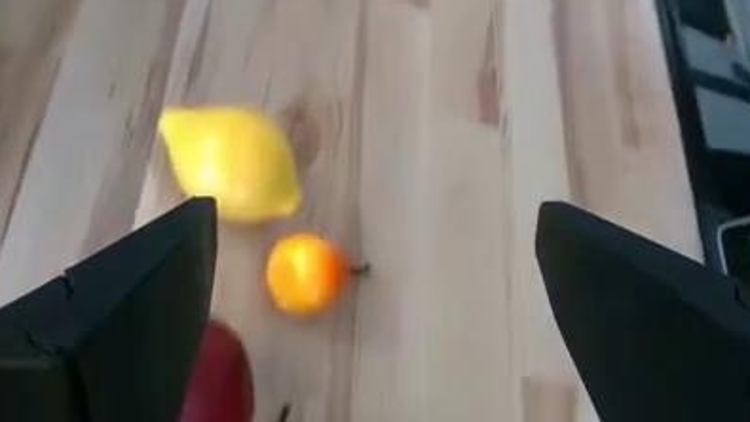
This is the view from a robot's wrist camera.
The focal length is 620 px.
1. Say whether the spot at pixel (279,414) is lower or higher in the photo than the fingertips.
lower
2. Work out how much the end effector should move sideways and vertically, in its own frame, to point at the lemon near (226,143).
left 0.046m, down 0.029m
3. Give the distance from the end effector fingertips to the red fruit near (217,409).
0.113m
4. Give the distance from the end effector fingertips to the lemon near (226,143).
0.134m
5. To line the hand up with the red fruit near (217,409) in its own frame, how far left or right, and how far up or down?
left 0.042m, down 0.090m
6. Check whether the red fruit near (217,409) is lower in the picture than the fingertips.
yes
